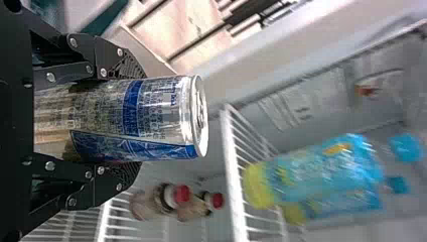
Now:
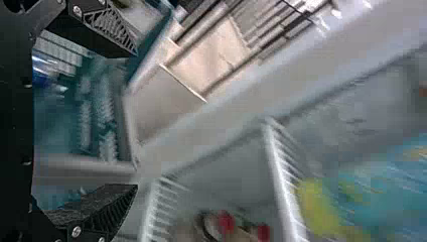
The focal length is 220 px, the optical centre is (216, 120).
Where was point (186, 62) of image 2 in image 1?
[152, 23]
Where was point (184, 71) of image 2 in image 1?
[149, 33]
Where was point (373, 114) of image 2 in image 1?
[316, 104]
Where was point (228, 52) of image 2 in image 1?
[197, 15]
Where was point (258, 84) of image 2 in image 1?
[217, 73]
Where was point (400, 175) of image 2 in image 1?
[321, 166]
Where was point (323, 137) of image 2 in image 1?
[274, 121]
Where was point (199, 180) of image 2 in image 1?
hidden
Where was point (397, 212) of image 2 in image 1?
[315, 192]
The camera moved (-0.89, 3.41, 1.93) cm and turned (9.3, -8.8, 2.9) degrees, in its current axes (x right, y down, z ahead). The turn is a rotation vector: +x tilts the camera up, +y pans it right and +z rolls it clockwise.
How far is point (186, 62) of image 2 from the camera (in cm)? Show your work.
Match in image 1: (152, 23)
Lens distortion: small
Without the rotation = (152, 23) rotated by (-9.3, 8.8, -2.9) degrees = (186, 68)
Parallax in y = 68 - 62 = 6 px, too small to triangulate
Estimated depth ~ 141.2 cm
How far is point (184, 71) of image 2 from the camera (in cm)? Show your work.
Match in image 1: (149, 33)
Lens distortion: small
Without the rotation = (149, 33) rotated by (-9.3, 8.8, -2.9) degrees = (184, 77)
Parallax in y = 77 - 71 = 6 px, too small to triangulate
Estimated depth ~ 133.1 cm
